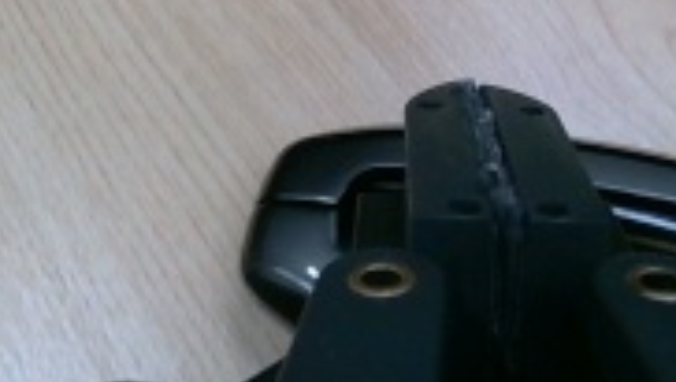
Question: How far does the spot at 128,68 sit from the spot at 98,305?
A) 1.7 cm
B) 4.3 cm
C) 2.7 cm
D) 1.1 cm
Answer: B) 4.3 cm

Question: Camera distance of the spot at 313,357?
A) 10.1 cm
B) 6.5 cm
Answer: B) 6.5 cm

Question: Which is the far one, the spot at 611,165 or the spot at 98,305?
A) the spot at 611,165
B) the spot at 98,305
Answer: B) the spot at 98,305

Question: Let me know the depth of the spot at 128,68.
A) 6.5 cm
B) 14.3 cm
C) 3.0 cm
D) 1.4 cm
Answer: B) 14.3 cm

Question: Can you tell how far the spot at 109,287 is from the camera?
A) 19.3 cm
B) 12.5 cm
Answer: B) 12.5 cm

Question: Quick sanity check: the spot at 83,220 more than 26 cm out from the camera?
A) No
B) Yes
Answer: A) No

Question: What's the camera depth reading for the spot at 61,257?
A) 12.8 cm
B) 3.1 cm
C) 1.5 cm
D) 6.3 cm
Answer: A) 12.8 cm

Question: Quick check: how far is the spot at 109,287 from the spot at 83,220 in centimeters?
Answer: 1.3 cm

